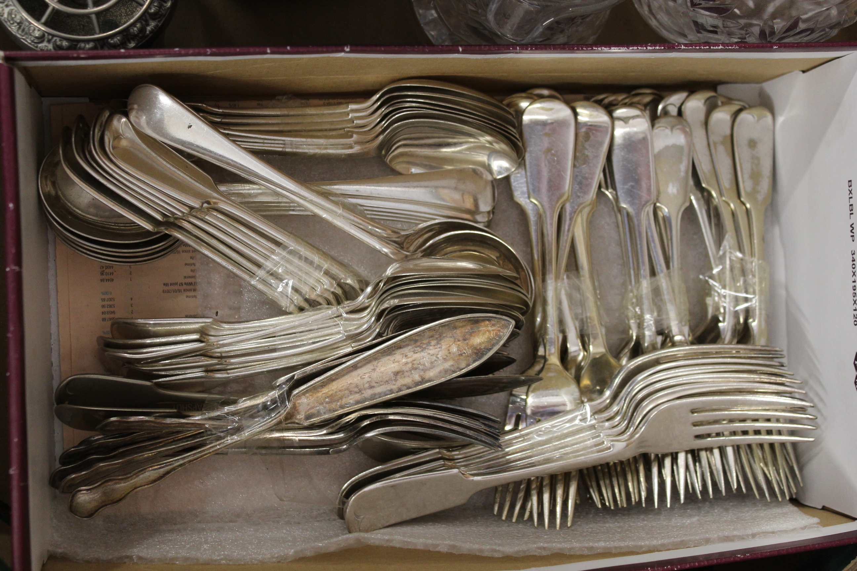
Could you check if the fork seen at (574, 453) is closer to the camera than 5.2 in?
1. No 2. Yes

1.

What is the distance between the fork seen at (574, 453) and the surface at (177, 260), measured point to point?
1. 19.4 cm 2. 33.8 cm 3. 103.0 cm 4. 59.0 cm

1.

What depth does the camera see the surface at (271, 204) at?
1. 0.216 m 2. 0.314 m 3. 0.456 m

2.

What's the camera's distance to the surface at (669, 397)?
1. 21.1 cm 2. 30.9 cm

2.

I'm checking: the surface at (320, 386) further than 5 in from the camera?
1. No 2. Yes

2.

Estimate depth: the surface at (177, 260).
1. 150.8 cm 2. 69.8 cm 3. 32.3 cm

3.

